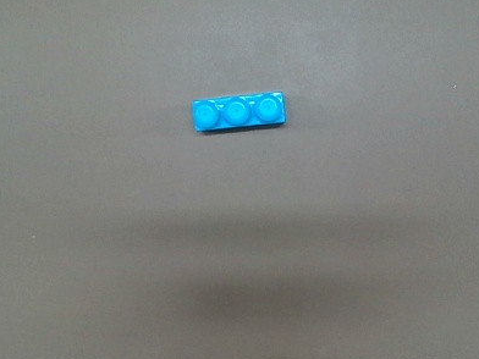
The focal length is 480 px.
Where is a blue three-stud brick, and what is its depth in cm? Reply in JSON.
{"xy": [249, 110], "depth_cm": 48.2}
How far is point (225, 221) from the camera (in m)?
0.55
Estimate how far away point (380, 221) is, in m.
0.54
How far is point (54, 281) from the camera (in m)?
0.57
